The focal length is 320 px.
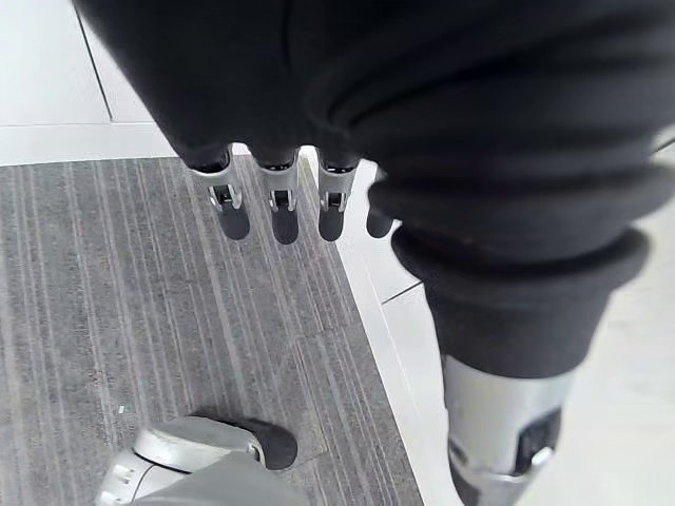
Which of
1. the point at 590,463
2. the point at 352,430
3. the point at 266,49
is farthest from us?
the point at 352,430

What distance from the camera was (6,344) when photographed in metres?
0.47

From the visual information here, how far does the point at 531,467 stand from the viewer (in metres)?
0.08

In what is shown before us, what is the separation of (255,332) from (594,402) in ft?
1.62

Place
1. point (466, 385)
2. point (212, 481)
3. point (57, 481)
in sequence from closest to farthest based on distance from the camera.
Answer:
point (466, 385) → point (212, 481) → point (57, 481)

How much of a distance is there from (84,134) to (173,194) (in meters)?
0.15

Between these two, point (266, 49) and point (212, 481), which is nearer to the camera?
point (266, 49)

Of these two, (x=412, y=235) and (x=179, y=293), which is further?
(x=179, y=293)

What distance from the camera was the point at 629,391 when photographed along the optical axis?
258 mm

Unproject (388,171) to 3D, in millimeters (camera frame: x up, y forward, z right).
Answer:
(18, 64, 9)

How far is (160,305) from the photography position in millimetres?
549

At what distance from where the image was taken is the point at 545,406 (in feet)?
0.23

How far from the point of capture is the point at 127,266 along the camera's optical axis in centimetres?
54.7

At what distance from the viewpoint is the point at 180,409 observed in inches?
20.28

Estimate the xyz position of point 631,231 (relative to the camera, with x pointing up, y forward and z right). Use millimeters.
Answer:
(5, 61, 55)

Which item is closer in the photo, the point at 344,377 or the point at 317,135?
the point at 317,135

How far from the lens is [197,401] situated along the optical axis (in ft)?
1.73

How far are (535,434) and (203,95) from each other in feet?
0.35

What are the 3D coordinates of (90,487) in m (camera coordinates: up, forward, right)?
(-0.326, 0.445, -0.363)

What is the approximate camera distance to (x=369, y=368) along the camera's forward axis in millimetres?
637

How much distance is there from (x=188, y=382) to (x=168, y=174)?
1.254ft

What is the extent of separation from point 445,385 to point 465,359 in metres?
0.02

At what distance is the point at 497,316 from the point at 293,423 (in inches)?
23.19
